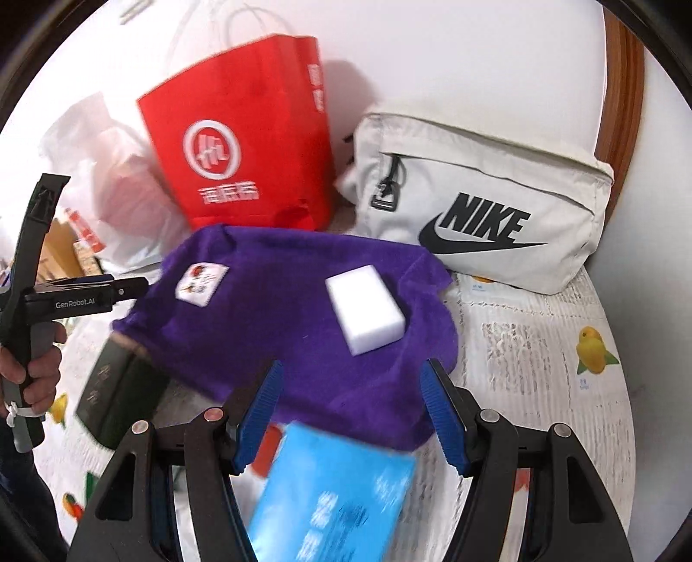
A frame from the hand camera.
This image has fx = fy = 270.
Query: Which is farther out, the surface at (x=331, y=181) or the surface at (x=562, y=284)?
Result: The surface at (x=331, y=181).
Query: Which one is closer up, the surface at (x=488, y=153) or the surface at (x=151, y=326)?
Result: The surface at (x=488, y=153).
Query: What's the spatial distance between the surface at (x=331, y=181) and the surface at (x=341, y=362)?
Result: 261mm.
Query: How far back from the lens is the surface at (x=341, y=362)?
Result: 238mm.
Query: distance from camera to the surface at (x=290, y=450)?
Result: 146mm.
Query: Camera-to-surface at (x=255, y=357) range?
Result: 249mm.
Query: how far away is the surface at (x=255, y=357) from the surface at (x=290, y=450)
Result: 123mm.
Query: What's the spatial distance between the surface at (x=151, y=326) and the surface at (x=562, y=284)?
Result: 517mm.
